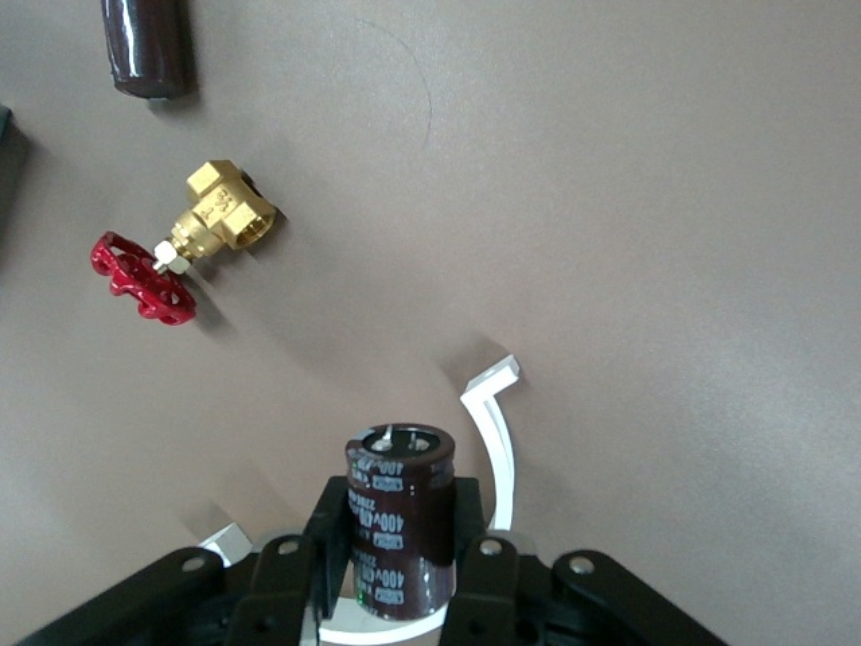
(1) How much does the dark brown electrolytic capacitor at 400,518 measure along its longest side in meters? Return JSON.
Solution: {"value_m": 0.051}
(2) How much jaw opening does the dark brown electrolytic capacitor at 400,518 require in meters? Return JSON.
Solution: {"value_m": 0.027}
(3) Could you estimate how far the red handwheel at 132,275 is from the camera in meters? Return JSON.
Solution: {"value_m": 0.222}
